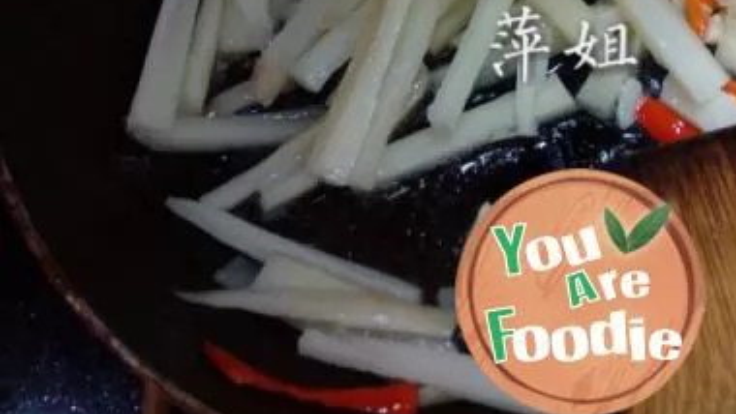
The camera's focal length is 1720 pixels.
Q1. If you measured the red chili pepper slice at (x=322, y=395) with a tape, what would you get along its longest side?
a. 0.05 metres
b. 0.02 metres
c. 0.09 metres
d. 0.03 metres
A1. a

